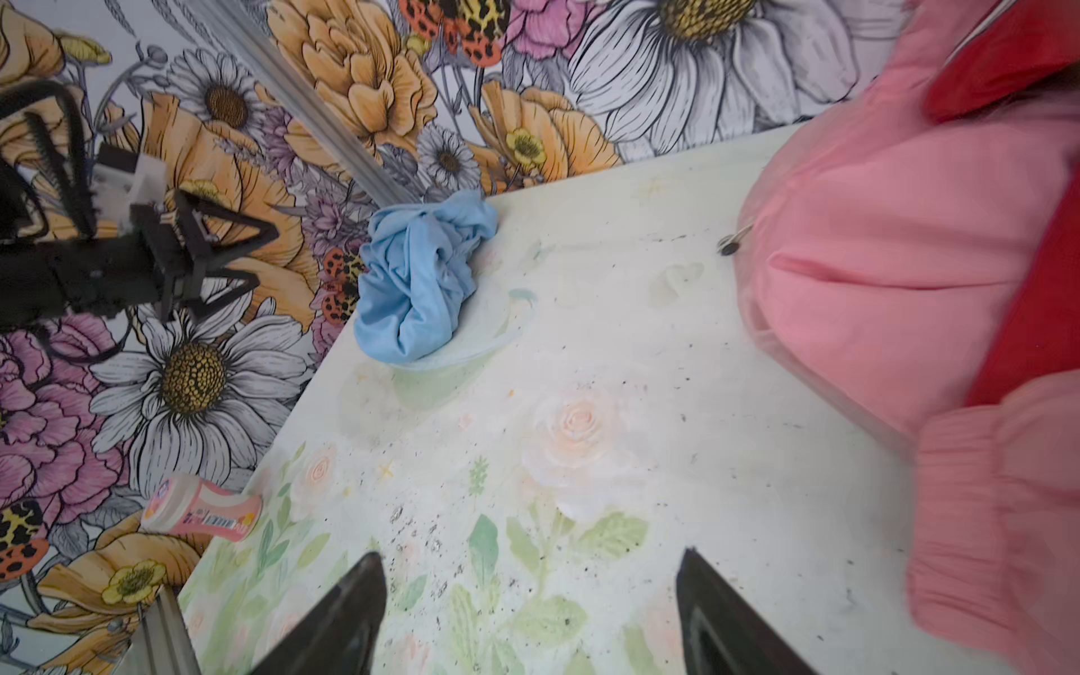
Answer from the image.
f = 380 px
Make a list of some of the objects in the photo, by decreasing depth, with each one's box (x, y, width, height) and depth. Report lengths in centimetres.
blue cloth: [354, 190, 143, 173], 47.5 cm
pink plastic bottle: [142, 473, 120, 69], 46.0 cm

